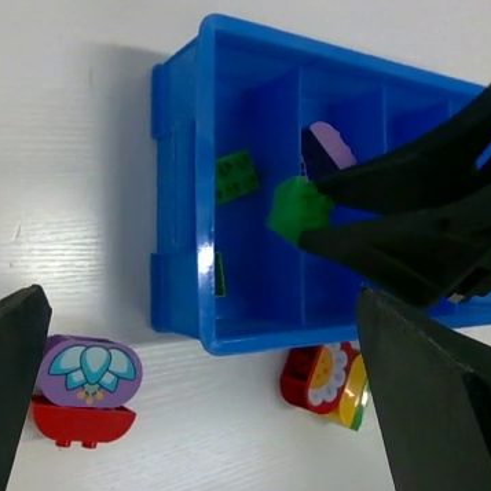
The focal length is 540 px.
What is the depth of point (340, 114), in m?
0.448
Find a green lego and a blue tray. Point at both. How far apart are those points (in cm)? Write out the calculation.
Green lego: at (303, 209), depth ≈ 31.1 cm
Blue tray: at (241, 90), depth ≈ 41.2 cm
Gap in the image plane ≈ 10.1 cm
Depth gap = 41.2 - 31.1 = 10.1 cm
Distance = √(gap in the image plane² + depth gap²) = √(10.1² + 10.1²) = 14.3 cm
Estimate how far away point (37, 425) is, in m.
0.300
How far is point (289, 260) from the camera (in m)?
0.375
